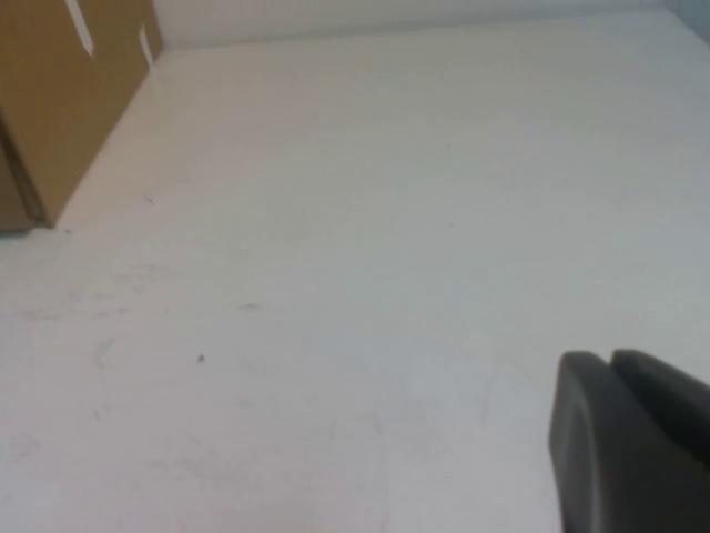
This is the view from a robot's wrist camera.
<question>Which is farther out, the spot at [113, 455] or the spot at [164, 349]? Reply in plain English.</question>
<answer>That would be the spot at [164, 349].</answer>
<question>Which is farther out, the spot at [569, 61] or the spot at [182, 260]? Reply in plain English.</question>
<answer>That would be the spot at [569, 61].</answer>
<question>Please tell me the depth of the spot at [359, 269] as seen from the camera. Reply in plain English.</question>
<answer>I'd estimate 40.8 cm.</answer>
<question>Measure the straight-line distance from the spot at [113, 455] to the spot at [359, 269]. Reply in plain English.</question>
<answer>I get 17.4 cm.</answer>
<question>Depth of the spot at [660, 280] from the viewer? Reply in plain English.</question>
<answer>It's about 38.2 cm away.</answer>
